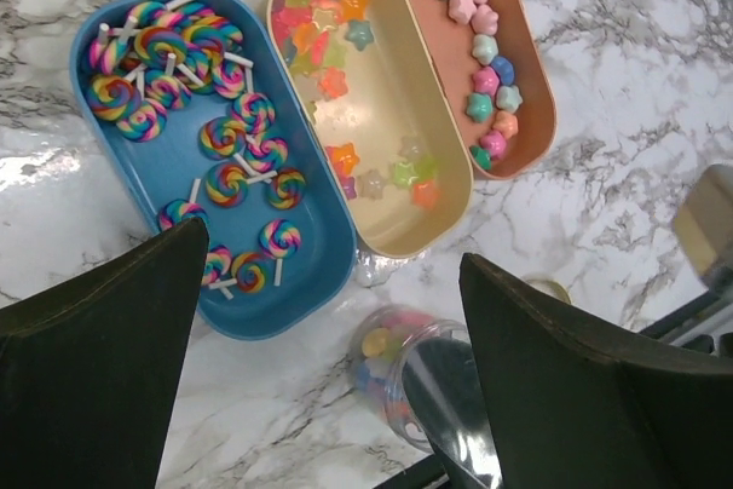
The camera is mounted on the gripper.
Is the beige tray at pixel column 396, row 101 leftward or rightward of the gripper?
right
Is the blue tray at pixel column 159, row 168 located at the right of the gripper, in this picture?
no
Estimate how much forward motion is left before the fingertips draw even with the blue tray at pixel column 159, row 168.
~10.7 centimetres
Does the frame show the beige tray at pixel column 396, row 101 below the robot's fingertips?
no
